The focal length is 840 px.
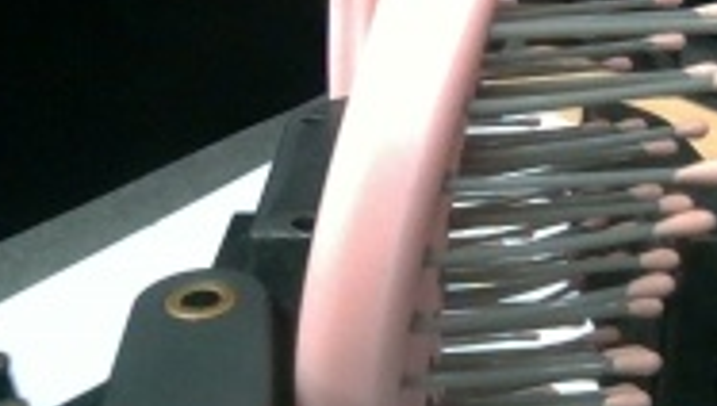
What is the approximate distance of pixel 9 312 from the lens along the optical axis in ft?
1.57

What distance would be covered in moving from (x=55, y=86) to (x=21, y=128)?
0.262 feet

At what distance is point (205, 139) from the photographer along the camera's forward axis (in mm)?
1491

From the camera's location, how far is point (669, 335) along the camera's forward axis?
0.261ft

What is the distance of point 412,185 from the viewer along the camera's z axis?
0.201 feet

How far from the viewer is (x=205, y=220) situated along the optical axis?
519 mm

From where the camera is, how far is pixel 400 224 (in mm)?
62

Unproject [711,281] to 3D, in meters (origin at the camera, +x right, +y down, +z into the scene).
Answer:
(0.033, 0.007, 0.078)

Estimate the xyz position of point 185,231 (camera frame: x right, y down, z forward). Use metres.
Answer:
(-0.104, 0.017, 0.513)

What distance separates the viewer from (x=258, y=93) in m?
1.51

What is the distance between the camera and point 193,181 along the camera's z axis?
4.861 feet
